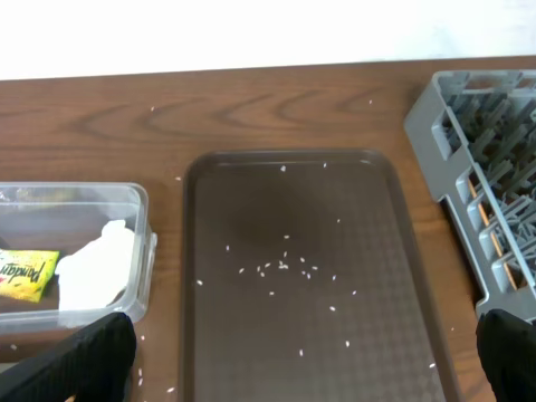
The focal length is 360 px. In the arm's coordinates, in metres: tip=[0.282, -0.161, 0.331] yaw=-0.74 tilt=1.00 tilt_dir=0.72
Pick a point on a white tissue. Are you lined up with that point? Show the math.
White tissue: pixel (94, 262)
Where the gripper would land if it went straight down: (249, 392)
Gap right in the picture ≈ -0.180 m
Gap up in the picture ≈ 0.120 m
Picture right, in the arm's axes = (cos(yaw), sin(yaw)) = (cos(-0.74), sin(-0.74)) = (0.738, -0.674)
Picture up, in the arm's axes = (-sin(yaw), cos(yaw)) = (0.674, 0.738)
Move = gap right × picture right + gap up × picture up = -0.180 × (0.738, -0.674) + 0.120 × (0.674, 0.738) = (-0.052, 0.210) m
Target = tip + move = (0.282, -0.161) + (-0.052, 0.210) = (0.230, 0.049) m
Distance to move = √((-0.052)² + 0.210²) = 0.216 m
Lined up (within 0.02 m)? 0.216 ≥ 0.02, so no
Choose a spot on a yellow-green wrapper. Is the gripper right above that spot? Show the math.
Yellow-green wrapper: pixel (3, 271)
Where the gripper would land if it went straight down: (249, 392)
Gap right in the picture ≈ -0.276 m
Gap up in the picture ≈ 0.110 m
Picture right, in the arm's axes = (cos(yaw), sin(yaw)) = (cos(-0.74), sin(-0.74)) = (0.738, -0.674)
Picture up, in the arm's axes = (-sin(yaw), cos(yaw)) = (0.674, 0.738)
Move = gap right × picture right + gap up × picture up = -0.276 × (0.738, -0.674) + 0.110 × (0.674, 0.738) = (-0.130, 0.267) m
Target = tip + move = (0.282, -0.161) + (-0.130, 0.267) = (0.152, 0.106) m
Distance to move = √((-0.130)² + 0.267²) = 0.297 m
Lined up (within 0.02 m)? 0.297 ≥ 0.02, so no
